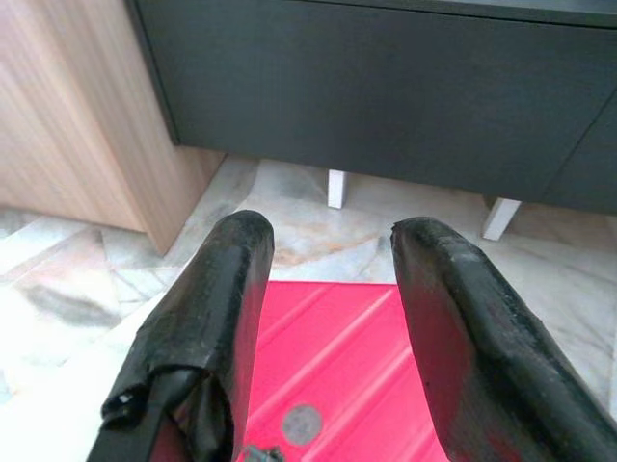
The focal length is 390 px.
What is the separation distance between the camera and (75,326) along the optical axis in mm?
826

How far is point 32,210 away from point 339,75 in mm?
790

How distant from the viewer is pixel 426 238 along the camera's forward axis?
82 mm

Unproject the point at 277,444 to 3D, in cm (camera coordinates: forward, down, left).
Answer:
(28.4, 15.9, 2.2)

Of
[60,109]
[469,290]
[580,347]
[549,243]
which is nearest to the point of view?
[469,290]

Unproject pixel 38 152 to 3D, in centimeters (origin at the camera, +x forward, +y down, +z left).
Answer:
(74.1, -14.5, 51.6)

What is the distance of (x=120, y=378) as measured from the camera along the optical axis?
0.069 metres

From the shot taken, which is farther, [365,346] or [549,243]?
[549,243]

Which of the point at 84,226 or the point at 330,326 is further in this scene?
the point at 84,226

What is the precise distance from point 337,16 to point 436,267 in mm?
607

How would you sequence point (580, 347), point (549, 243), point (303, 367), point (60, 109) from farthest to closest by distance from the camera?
1. point (549, 243)
2. point (580, 347)
3. point (60, 109)
4. point (303, 367)

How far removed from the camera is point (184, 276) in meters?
0.070

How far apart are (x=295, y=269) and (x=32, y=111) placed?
1.936ft

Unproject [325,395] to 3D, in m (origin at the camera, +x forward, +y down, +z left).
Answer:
(0.307, 0.133, -0.014)

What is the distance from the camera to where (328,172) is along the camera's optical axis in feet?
3.724

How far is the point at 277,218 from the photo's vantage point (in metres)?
1.023

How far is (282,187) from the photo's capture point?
3.602 feet

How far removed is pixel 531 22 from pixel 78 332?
98.3cm

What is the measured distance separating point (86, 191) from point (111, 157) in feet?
0.516

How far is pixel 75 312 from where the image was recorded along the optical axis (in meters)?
0.847

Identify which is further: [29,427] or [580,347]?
[580,347]

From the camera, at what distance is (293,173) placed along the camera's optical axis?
1136 millimetres

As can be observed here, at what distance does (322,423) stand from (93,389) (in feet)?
2.096
